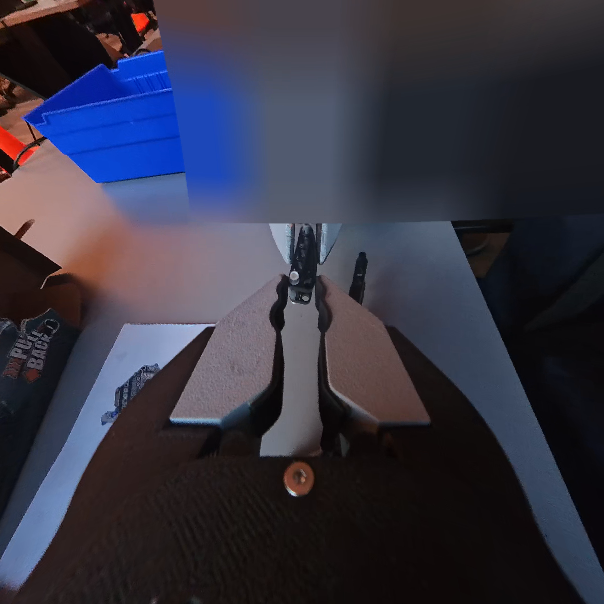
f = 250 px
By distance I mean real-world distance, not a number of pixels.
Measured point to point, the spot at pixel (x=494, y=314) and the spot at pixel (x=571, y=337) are 2.7 inches apart.
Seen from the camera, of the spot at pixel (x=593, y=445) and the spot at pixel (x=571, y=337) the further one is the spot at pixel (x=571, y=337).
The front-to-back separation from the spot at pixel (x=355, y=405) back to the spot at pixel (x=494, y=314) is 7.2 inches.
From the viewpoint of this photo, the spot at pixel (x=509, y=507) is 1.9 inches away.
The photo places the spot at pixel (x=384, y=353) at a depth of 3.3 inches.
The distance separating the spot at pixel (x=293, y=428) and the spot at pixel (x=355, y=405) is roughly 5.2 inches.
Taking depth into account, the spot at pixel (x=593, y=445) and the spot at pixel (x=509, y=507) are 7.1 inches apart.
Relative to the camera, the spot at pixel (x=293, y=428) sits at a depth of 7.2 inches.
